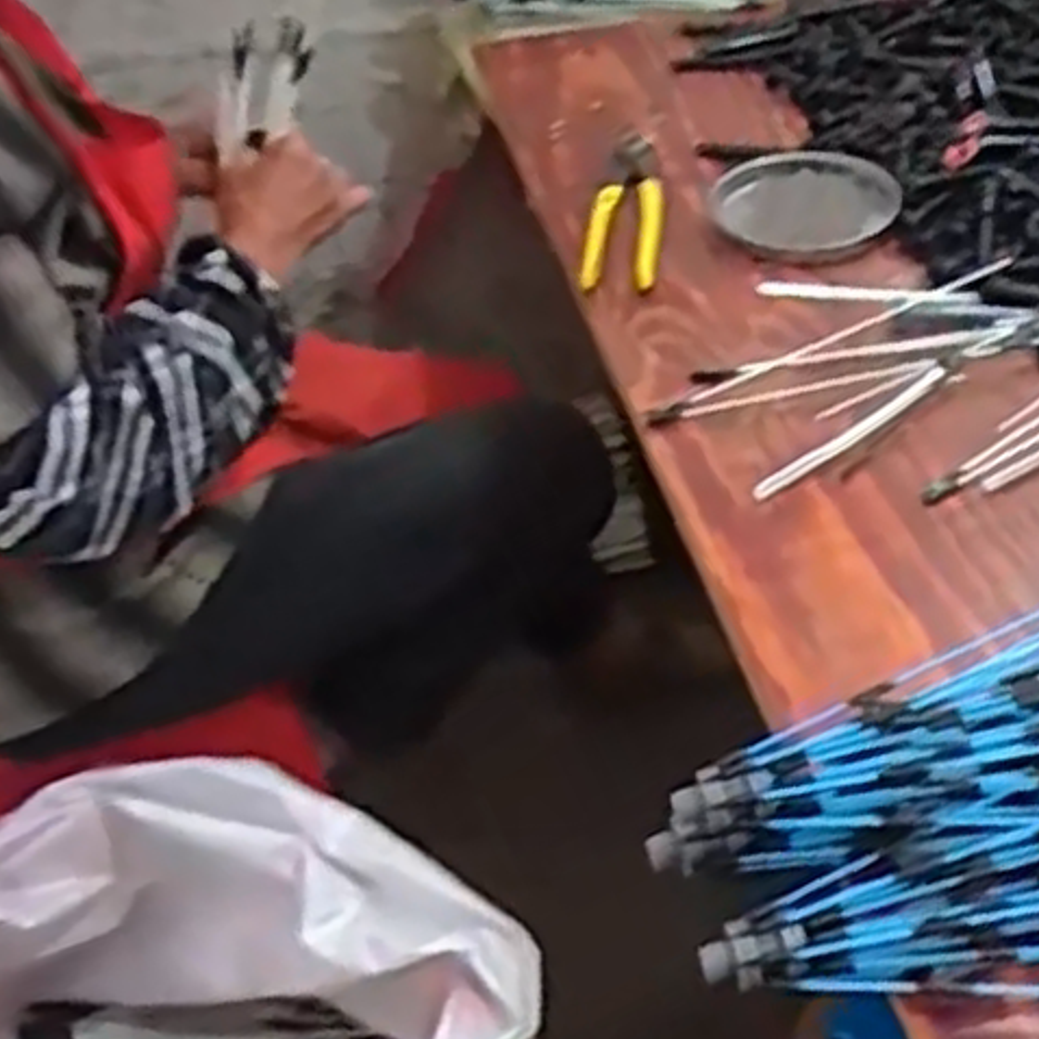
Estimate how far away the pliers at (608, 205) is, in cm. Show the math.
Edge pixels: (623, 139), (600, 283)
Actual size across the line of sight ~ 10.6 cm
Size in the image = sqrt((623 - 600)**2 + (283 - 139)**2) = 146 px
Focal length ~ 1350 px
Depth = focal length * actual size / size in the image = 1350 * 10.6 / 146 = 98.0 cm
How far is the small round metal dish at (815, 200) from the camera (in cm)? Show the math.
Edge pixels: (706, 206), (901, 206)
Actual size across the line of sight ~ 14.2 cm
Size in the image = 901 - 706 = 195 px
Depth = focal length * actual size / size in the image = 1350 * 14.2 / 195 = 98.3 cm
